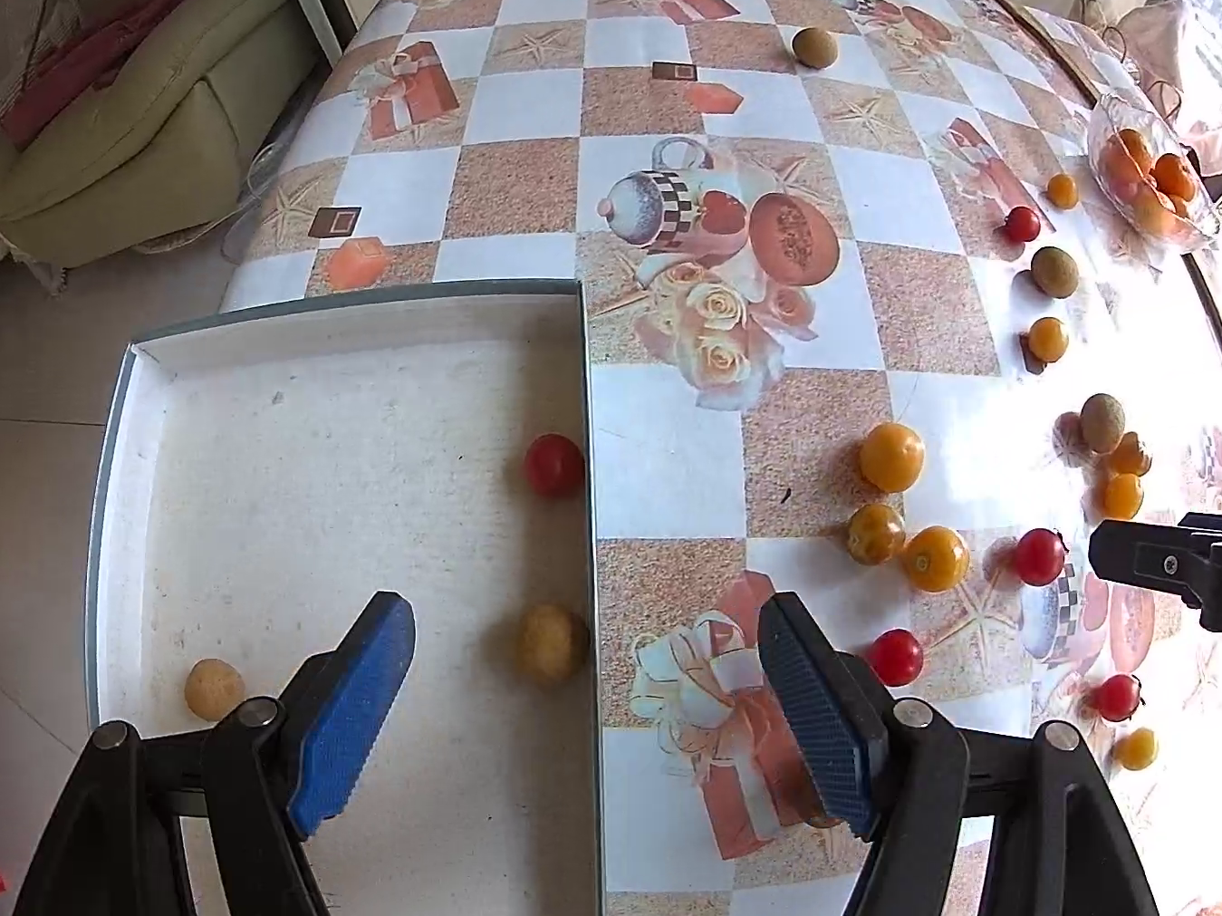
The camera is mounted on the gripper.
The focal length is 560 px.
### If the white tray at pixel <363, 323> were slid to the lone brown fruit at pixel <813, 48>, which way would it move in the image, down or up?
up

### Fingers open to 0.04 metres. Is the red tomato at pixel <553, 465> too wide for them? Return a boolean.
false

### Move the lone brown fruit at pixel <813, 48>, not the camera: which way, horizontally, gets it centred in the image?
left

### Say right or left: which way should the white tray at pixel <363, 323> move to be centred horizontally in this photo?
right

